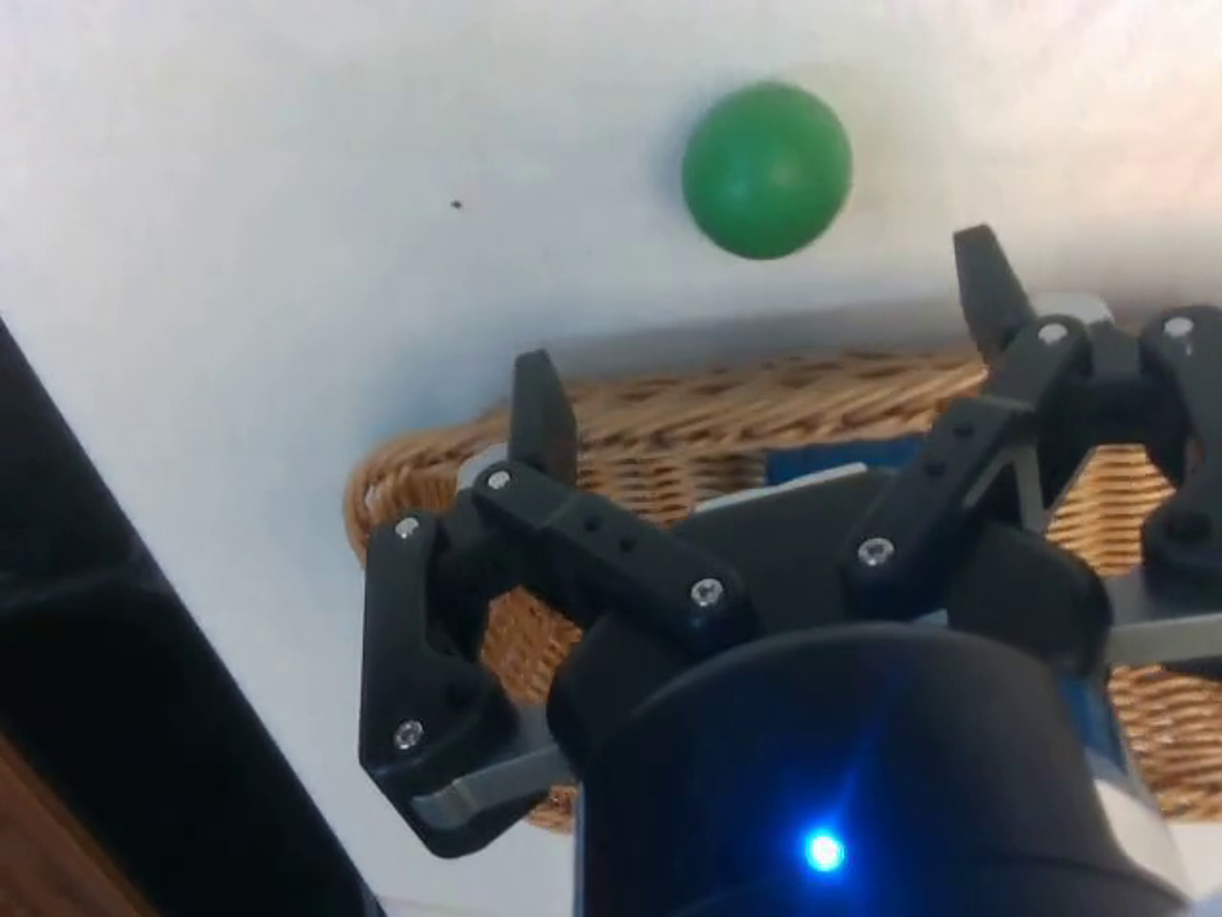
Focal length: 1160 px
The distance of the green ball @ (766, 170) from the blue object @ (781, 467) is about 10.2 centimeters.
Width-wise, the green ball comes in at 4.3 centimeters.
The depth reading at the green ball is 28.7 centimeters.
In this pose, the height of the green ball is 3.6 centimeters.
